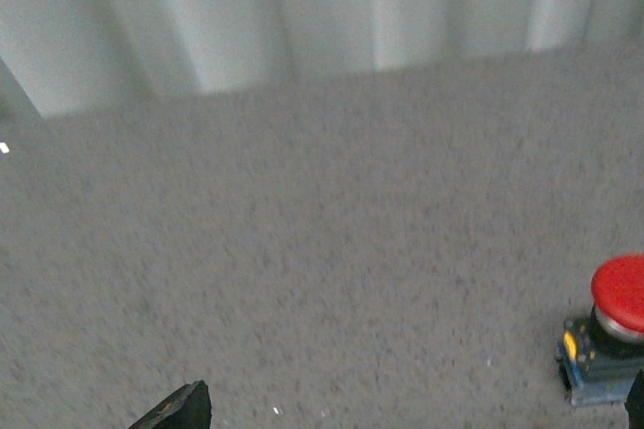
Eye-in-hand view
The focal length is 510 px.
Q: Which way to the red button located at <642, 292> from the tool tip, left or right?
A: Right
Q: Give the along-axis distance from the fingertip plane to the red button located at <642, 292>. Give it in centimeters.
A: Approx. 8.8 centimetres
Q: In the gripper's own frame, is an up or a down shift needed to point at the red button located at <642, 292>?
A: Down
